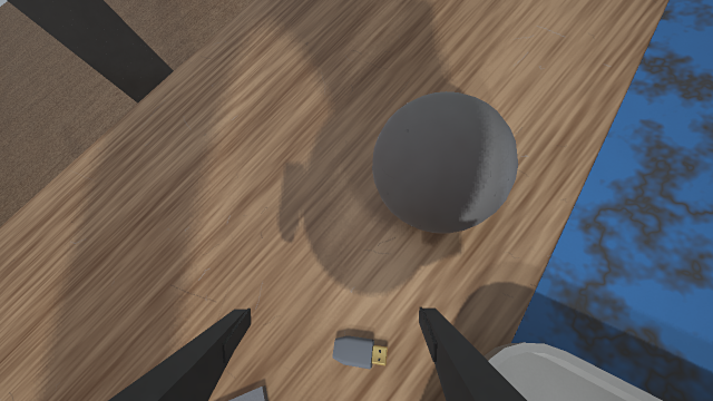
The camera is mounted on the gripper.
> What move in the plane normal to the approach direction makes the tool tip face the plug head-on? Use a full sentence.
To aim the arm at the plug, jog it 10 millimeters right and 31 millimeters down.
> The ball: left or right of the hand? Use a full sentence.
The lateral correction needed for the ball is to the right.
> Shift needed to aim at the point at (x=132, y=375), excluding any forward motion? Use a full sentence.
The lateral and vertical move bringing the gripper in line with the point at (x=132, y=375) is 124 millimeters left and 64 millimeters down.
